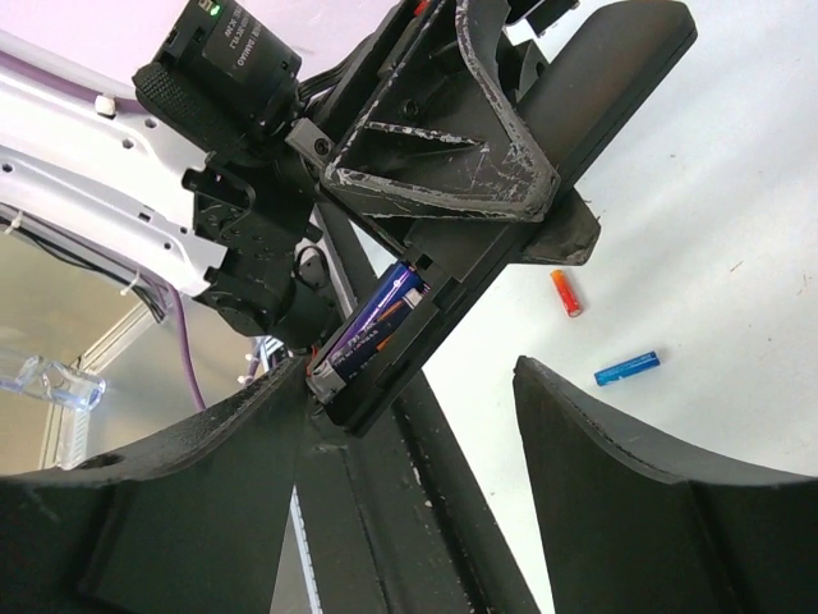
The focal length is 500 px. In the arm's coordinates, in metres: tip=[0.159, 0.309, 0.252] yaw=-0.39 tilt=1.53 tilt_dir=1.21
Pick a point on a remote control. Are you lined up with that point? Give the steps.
Remote control: pixel (611, 58)
Spot straight below the gripper: (410, 366)
Gap right in the picture ≈ 0.080 m
Gap up in the picture ≈ 0.066 m
Picture right, in the arm's axes = (cos(yaw), sin(yaw)) = (cos(-0.39), sin(-0.39)) = (0.925, -0.380)
Picture up, in the arm's axes = (-sin(yaw), cos(yaw)) = (0.380, 0.925)
Move = gap right × picture right + gap up × picture up = 0.080 × (0.925, -0.380) + 0.066 × (0.380, 0.925) = (0.099, 0.031) m
New position = tip + move = (0.159, 0.309) + (0.099, 0.031) = (0.258, 0.340) m
Length of the move = √(0.099² + 0.031²) = 0.104 m
Lined up (within 0.02 m)? 0.104 ≥ 0.02, so no
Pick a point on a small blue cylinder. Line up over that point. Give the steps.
Small blue cylinder: pixel (625, 369)
Spot straight below the gripper: (410, 366)
Gap right in the picture ≈ 0.033 m
Gap up in the picture ≈ 0.095 m
Picture right, in the arm's axes = (cos(yaw), sin(yaw)) = (cos(-0.39), sin(-0.39)) = (0.925, -0.380)
Picture up, in the arm's axes = (-sin(yaw), cos(yaw)) = (0.380, 0.925)
Move = gap right × picture right + gap up × picture up = 0.033 × (0.925, -0.380) + 0.095 × (0.380, 0.925) = (0.067, 0.075) m
New position = tip + move = (0.159, 0.309) + (0.067, 0.075) = (0.226, 0.384) m
Length of the move = √(0.067² + 0.075²) = 0.101 m
Already lined up (within 0.02 m)? 0.101 ≥ 0.02, so no
